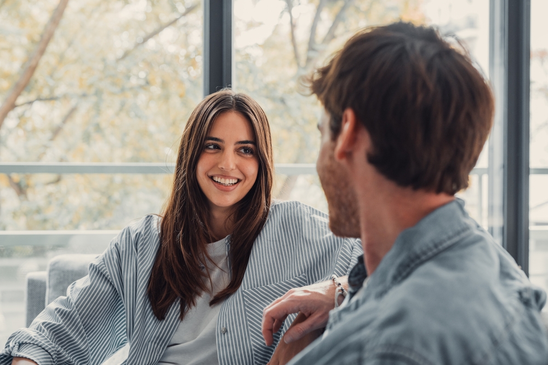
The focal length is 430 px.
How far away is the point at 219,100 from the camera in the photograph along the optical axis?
1386mm

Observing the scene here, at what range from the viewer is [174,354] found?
3.93ft

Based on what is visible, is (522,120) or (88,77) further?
(88,77)

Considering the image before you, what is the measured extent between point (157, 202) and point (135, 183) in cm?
20

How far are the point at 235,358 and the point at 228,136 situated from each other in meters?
0.64

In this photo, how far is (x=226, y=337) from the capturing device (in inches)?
45.5

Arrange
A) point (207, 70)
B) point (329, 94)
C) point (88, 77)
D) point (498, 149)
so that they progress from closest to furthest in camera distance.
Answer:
point (329, 94), point (207, 70), point (498, 149), point (88, 77)

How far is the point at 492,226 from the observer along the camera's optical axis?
227 cm

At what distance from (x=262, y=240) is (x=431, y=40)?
0.84 m

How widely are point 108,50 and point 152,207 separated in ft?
3.50

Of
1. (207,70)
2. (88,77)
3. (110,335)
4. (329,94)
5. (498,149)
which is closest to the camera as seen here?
(329,94)

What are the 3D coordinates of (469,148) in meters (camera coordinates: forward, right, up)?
(0.61, 0.27, 0.05)

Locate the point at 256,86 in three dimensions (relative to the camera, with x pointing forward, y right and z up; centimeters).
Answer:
(293, -12, 65)

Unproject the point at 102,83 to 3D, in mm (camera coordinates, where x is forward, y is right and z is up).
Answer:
(2816, -1115, 646)

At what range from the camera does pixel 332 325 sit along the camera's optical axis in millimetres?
635

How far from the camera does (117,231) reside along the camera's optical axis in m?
2.46

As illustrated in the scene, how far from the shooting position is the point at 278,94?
122 inches

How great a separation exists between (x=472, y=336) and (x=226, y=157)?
3.18ft

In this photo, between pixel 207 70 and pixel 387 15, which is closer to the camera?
pixel 207 70

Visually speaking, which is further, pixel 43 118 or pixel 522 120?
pixel 43 118

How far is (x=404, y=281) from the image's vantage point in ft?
1.77

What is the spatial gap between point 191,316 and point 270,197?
440mm

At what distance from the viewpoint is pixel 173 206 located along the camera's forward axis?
1391 millimetres
